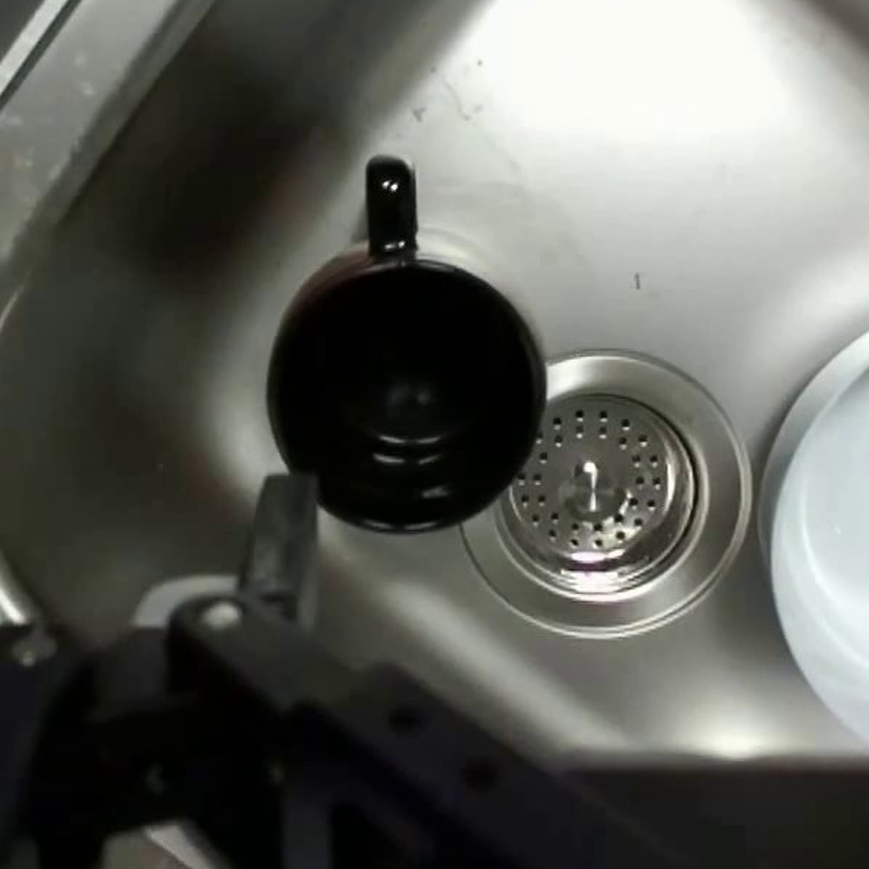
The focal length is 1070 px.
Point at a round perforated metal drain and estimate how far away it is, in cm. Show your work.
Position in the image: (596, 510)
Opposite edges: (565, 579), (645, 406)
Size in the image = sqrt((645 - 565)^2 + (579 - 406)^2) = 191 px
Physical size: about 7.5 cm
Depth = focal length * physical size / size in the image = 1070 * 7.5 / 191 = 42.0 cm
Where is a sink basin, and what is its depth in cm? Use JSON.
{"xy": [770, 114], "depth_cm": 39.9}
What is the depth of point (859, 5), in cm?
38.0
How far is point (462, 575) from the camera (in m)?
0.428
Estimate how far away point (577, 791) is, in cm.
8.2
